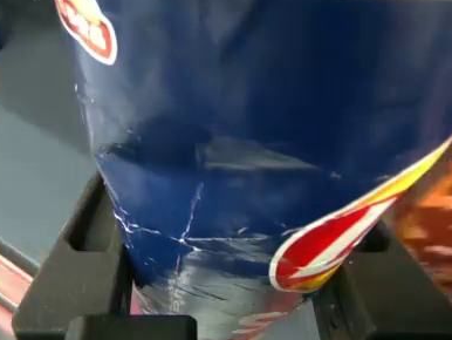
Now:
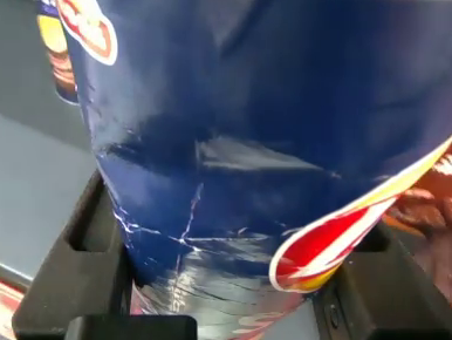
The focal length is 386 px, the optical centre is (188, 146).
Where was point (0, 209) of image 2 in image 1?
[54, 224]
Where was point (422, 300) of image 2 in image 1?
on the gripper
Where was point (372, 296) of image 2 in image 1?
on the gripper
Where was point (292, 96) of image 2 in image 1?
on the gripper
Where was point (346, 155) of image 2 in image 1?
on the gripper
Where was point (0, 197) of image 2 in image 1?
[56, 214]
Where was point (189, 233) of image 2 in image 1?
on the gripper
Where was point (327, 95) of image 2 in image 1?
on the gripper
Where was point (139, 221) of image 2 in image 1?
on the gripper
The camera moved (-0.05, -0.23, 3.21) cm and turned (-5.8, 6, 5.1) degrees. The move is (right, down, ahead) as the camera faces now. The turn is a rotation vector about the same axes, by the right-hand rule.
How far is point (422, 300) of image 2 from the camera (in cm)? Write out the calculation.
In image 1: it moves with the camera, so can't triangulate
Depth ≈ 7.0 cm
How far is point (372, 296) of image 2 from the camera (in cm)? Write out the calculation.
In image 1: it moves with the camera, so can't triangulate
Depth ≈ 7.1 cm
